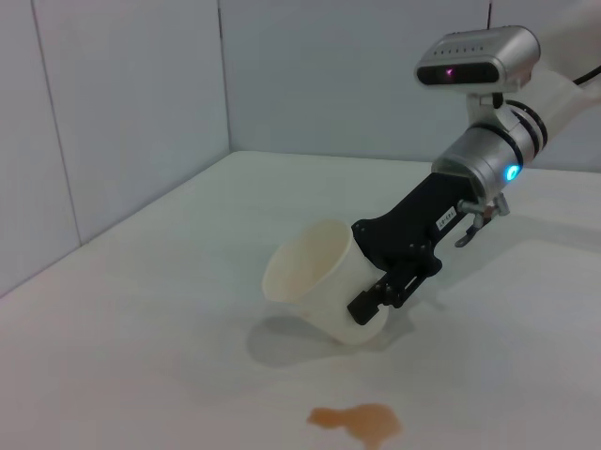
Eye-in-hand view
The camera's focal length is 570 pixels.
**Between pixel 585,139 and pixel 544,367, which is nearer the lens?**
It's pixel 544,367.

**What depth would a depth sensor at the camera report for pixel 423,240?**
41.7 centimeters.

**depth of pixel 500,286**
53.3 centimeters, roughly.

**How far back from the lens is pixel 284,201?**
Its depth is about 74.8 centimeters.

